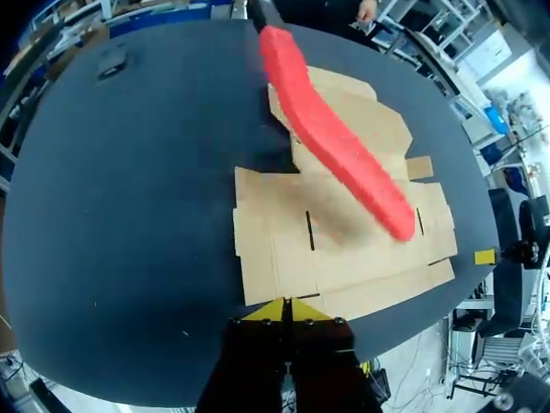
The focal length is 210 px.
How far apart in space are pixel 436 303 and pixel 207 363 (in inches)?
13.36

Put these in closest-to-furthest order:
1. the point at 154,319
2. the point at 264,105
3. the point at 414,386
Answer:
the point at 154,319 < the point at 264,105 < the point at 414,386

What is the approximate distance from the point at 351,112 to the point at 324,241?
22.5 centimetres

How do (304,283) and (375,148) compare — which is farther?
(375,148)

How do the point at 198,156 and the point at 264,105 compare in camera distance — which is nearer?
the point at 198,156

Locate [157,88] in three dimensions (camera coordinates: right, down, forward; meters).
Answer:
(-0.177, -0.181, 0.249)

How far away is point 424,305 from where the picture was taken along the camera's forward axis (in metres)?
0.236

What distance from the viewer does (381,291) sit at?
0.226 m

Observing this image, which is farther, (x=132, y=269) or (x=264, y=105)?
(x=264, y=105)

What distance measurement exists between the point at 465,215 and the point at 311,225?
0.394m

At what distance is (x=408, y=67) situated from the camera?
1.662ft

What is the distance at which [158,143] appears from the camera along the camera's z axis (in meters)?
0.222

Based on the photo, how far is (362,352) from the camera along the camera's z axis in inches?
7.72

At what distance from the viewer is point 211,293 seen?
7.35 inches

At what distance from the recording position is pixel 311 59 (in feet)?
1.142

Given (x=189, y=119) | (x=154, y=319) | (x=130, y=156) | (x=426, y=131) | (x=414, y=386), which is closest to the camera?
(x=154, y=319)

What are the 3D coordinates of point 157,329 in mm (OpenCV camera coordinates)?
(-118, 118, 161)

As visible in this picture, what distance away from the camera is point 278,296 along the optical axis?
0.200 meters

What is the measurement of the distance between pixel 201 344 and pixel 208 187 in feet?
0.534

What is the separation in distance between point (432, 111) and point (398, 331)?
563 millimetres

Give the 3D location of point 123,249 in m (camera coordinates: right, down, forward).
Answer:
(-0.159, 0.041, 0.177)

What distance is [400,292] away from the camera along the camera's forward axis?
231mm

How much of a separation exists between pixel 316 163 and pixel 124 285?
0.263 meters
